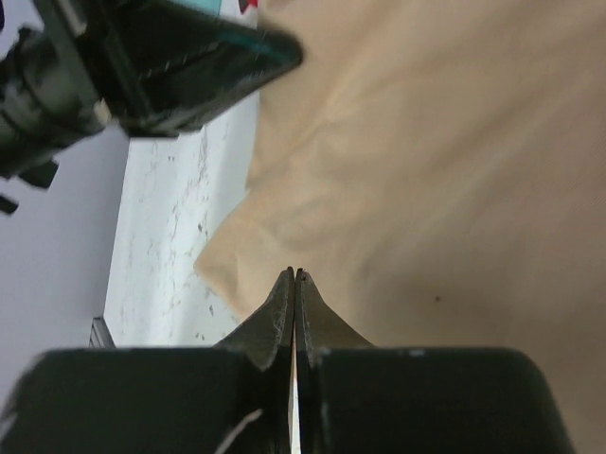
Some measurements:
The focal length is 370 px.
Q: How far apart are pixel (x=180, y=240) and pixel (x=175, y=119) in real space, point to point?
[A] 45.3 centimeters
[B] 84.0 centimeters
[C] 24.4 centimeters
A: C
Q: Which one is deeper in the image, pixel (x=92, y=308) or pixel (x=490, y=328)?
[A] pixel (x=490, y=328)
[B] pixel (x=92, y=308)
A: B
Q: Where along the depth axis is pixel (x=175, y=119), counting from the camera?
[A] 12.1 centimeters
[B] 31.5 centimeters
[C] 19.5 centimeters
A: C
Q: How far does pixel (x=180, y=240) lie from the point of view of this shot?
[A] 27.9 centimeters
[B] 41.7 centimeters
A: B
